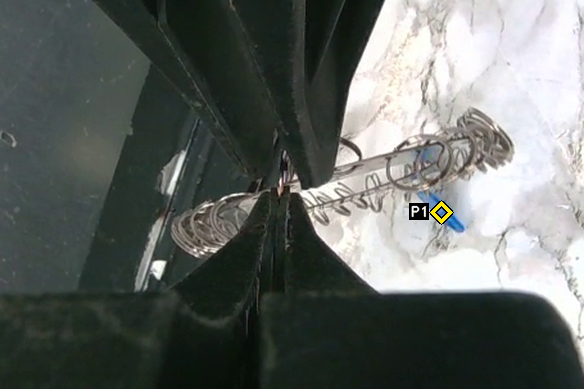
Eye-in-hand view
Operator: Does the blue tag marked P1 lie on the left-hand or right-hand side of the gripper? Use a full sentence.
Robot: The blue tag marked P1 lies to the gripper's right.
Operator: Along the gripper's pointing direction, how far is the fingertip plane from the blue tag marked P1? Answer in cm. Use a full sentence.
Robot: For the fingertips to be even with the blue tag marked P1, the arm must advance 9.3 cm.
